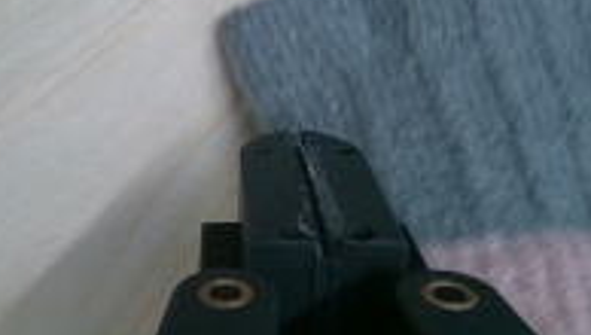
Input: I'd like the distance from the camera to the spot at pixel 83,324. Reply in plain English.
Output: The spot at pixel 83,324 is at a depth of 11.2 cm.
Input: Say which is nearer to the lens: the spot at pixel 403,50 or the spot at pixel 269,120. Reply in plain English.
Output: Measured from the camera, the closer of the spot at pixel 403,50 and the spot at pixel 269,120 is the spot at pixel 269,120.
Input: Which one's further back, the spot at pixel 59,318 or the spot at pixel 394,303? Reply in plain English.
Output: Between the spot at pixel 59,318 and the spot at pixel 394,303, the one lying at greater depth is the spot at pixel 59,318.
Input: What's the camera's distance to the spot at pixel 126,290? Reply in plain English.
Output: The spot at pixel 126,290 appears at a camera distance of 11.6 cm.
Input: Estimate how far from the lens the spot at pixel 35,165 is. Reply in plain English.
Output: In this image, the depth of the spot at pixel 35,165 is roughly 11.8 cm.
